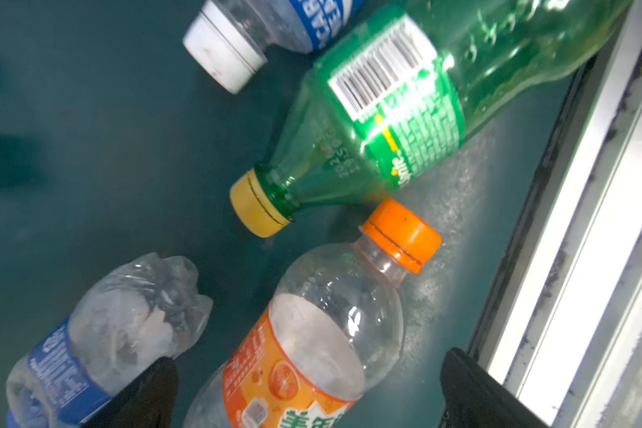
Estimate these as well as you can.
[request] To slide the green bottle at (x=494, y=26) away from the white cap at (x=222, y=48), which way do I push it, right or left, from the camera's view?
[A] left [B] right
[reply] [B] right
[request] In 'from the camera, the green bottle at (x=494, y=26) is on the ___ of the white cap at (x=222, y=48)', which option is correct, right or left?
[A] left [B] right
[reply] [B] right
